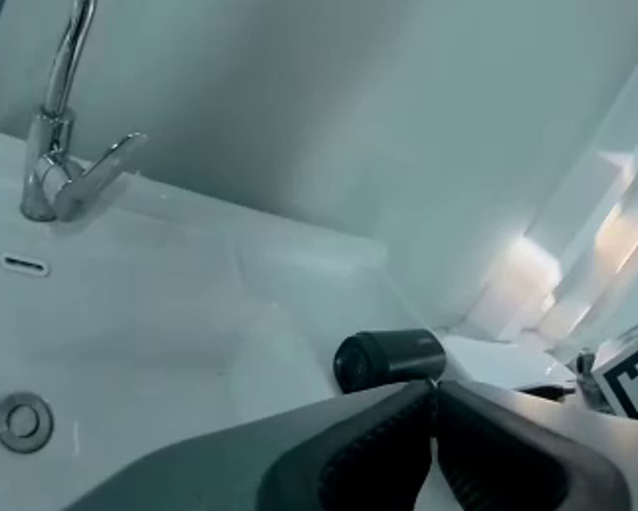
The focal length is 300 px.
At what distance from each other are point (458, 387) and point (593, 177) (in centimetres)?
121.4

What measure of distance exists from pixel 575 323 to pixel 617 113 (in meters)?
1.44

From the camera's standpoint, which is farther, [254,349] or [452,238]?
[452,238]

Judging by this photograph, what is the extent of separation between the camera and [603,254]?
52.27 inches

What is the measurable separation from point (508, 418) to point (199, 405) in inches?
14.17

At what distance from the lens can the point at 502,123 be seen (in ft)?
2.06

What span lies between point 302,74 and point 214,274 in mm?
340

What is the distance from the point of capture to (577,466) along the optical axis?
3.9 centimetres

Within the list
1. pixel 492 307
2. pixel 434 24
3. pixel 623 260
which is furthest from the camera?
pixel 623 260

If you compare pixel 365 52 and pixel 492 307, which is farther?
pixel 492 307

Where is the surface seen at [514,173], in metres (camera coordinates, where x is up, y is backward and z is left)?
(0.255, -0.751, -0.579)

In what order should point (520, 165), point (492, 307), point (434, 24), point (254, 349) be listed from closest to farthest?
point (254, 349) < point (434, 24) < point (520, 165) < point (492, 307)

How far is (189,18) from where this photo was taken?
0.37 m

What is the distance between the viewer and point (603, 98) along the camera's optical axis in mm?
658

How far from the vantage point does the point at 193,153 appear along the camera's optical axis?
49.0cm

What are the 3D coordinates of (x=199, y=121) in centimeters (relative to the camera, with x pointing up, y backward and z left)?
(20.4, -46.3, 19.8)

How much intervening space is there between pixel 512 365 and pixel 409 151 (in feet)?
3.05

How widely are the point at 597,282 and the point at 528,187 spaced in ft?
4.17

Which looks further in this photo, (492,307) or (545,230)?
(492,307)

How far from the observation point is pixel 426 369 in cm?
29.9

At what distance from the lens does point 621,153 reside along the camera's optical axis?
682 millimetres

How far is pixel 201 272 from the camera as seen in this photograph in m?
0.36

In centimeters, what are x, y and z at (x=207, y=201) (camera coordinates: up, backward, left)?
(7.1, -41.3, 15.2)
